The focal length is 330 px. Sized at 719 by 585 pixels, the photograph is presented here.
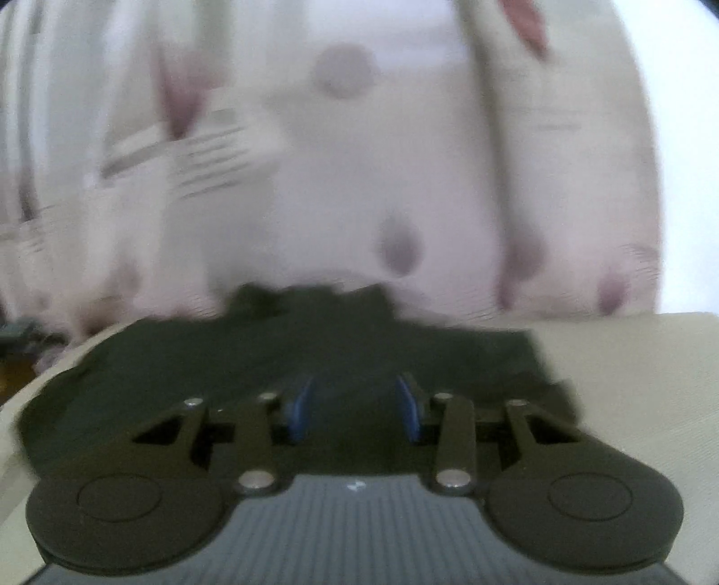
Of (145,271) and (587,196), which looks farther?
(145,271)

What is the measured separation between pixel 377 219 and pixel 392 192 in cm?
3.9

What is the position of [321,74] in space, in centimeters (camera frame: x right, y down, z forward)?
(-3.9, -25.8, 34.3)

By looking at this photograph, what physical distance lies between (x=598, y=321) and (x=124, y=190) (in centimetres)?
79.2

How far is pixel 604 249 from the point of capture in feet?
1.09

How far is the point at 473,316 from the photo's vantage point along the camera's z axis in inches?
17.21

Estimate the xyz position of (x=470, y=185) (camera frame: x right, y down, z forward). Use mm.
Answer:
(139, -122, 366)

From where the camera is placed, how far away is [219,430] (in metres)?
0.07

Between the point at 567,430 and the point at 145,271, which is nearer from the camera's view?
the point at 567,430

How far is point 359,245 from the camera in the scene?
17.00 inches

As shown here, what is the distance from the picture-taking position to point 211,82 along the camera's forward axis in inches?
13.08

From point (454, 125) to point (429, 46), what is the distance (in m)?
0.10

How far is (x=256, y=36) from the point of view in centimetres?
32.2

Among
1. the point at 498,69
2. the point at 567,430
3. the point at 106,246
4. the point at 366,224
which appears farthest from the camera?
the point at 106,246

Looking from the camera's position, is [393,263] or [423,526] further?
[393,263]

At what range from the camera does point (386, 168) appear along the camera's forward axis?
1.253 ft

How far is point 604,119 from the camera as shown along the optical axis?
0.858 ft

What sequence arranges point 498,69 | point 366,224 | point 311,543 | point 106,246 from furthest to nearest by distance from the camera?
point 106,246 > point 366,224 > point 498,69 > point 311,543

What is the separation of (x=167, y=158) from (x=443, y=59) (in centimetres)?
42.5

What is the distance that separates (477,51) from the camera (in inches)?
11.33

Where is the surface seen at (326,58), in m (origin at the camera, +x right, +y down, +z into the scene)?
(-0.033, -0.277, 0.333)

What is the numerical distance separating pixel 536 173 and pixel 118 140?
64.7 centimetres

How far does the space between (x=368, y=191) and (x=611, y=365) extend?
1.189ft
